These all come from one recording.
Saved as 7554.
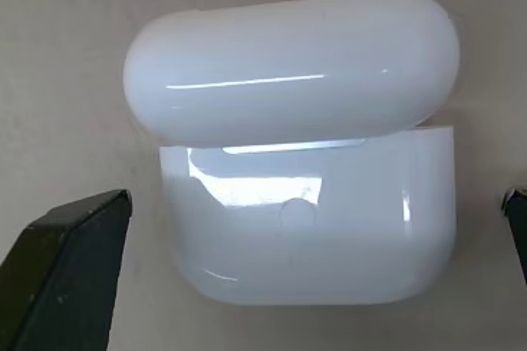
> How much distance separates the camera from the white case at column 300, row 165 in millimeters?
91mm
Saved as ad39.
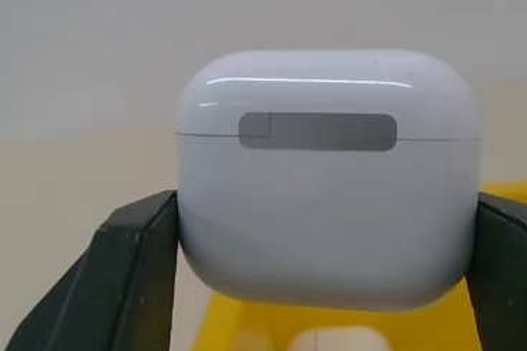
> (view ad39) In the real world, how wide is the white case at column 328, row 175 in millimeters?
48mm
